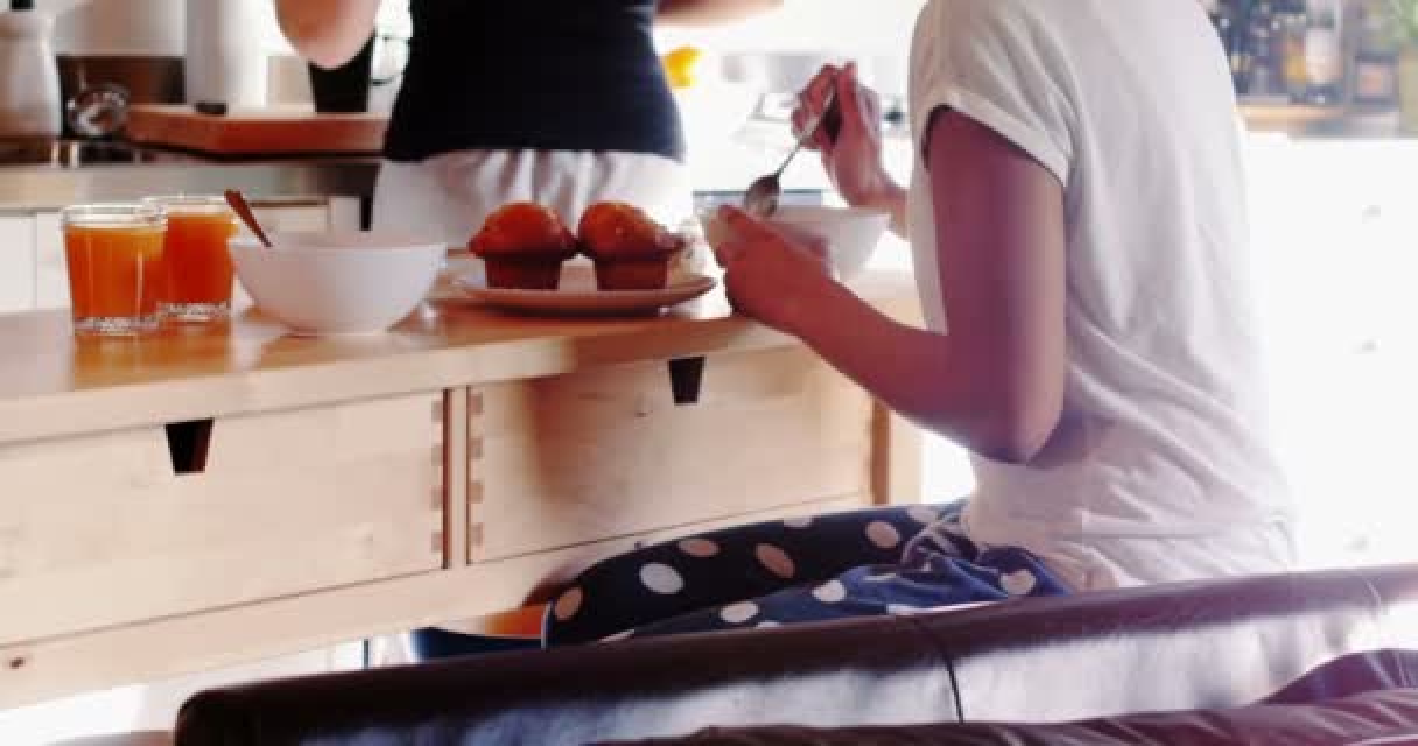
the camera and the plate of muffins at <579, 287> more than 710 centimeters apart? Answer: No.
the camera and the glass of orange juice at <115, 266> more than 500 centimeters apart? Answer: No.
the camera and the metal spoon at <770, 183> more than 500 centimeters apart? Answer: No.
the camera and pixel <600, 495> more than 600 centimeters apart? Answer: No.
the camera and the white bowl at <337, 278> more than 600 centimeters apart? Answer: No.
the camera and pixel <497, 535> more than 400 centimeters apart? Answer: No.
